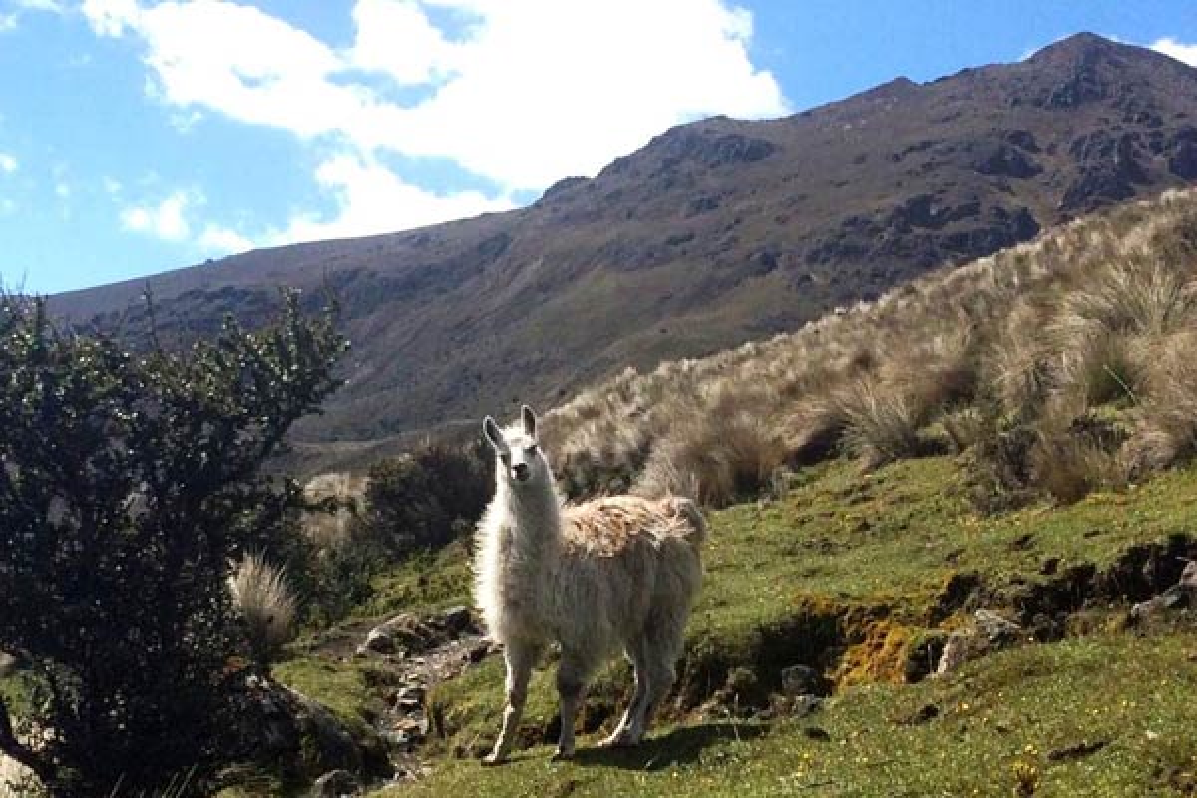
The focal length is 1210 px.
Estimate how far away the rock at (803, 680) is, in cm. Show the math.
Edges: (780, 680), (820, 680)
Real span: about 33.4 cm
Span in the image = 820 - 780 = 40 px
Distance = focal length * real span / span in the image = 1210 * 33.4 / 40 = 1010.4 cm
